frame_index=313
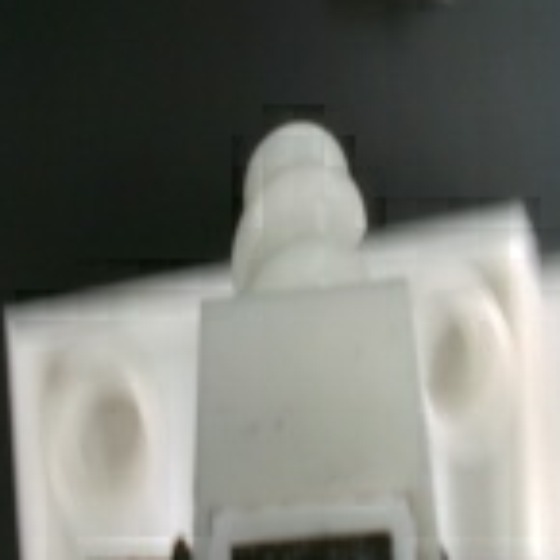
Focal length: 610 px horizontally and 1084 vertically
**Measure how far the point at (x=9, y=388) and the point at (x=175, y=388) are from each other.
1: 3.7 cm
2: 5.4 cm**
2

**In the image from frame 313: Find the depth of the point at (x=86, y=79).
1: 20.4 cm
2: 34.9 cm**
1

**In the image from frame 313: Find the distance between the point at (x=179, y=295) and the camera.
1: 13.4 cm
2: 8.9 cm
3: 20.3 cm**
3

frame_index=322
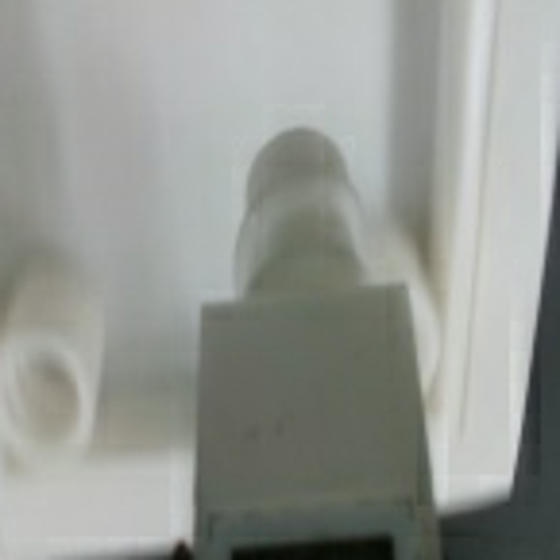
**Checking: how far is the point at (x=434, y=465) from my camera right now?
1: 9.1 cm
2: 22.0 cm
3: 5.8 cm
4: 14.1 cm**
2

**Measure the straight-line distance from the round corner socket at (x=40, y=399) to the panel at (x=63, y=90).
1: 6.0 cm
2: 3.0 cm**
1

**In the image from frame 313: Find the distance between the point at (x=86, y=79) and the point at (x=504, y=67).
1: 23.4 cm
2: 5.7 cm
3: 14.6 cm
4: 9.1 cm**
3

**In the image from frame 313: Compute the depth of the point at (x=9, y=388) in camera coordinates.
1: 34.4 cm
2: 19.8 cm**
2

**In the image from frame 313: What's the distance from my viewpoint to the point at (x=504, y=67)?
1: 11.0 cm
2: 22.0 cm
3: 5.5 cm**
2

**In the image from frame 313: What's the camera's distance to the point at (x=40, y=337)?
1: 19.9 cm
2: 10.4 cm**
1

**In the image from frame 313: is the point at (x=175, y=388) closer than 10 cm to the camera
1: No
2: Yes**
1

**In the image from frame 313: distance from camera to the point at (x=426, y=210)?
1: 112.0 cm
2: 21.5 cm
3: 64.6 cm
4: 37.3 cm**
2

